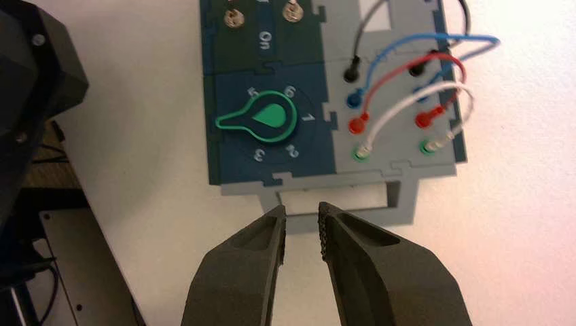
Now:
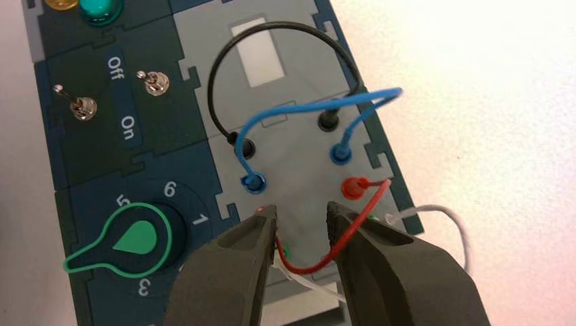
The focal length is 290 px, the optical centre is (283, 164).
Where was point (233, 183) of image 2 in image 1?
[337, 97]
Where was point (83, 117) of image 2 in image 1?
[232, 24]
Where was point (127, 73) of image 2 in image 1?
[271, 0]
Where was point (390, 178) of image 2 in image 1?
[453, 120]
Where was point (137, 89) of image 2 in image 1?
[276, 14]
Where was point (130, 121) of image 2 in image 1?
[268, 36]
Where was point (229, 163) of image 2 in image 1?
[337, 82]
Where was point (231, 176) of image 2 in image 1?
[337, 92]
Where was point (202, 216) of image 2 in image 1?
[310, 116]
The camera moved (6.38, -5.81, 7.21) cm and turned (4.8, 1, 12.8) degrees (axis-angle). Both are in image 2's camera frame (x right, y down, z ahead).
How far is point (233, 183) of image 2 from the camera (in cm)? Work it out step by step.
Same point in image 1: (337, 97)
Lens distortion: small
With the camera's turn undone = (337, 97) rotated by (-4.8, -1, -12.8) degrees = (318, 113)
Parallax in x = 318 - 233 = 85 px
Pixels from centre = 318 - 283 = 35 px
Depth = (focal length * move right - pixels from centre * move ahead) / parallax = (290 * 6.38 - 35 * 7.21) / 85 = (1850.2 - 252.35) / 85 = 1597.85 / 85 = 18.8 cm
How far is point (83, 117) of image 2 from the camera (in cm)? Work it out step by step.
Same point in image 1: (232, 24)
Lens distortion: small
With the camera's turn undone = (232, 24) rotated by (-4.8, -1, -12.8) degrees = (202, 67)
Parallax in x = 202 - 83 = 119 px
Pixels from centre = 202 - 283 = -81 px
Depth = (focal length * move right - pixels from centre * move ahead) / parallax = (290 * 6.38 - (-81) * 7.21) / 119 = (1850.2 - (-584.01)) / 119 = 2434.21 / 119 = 20.5 cm
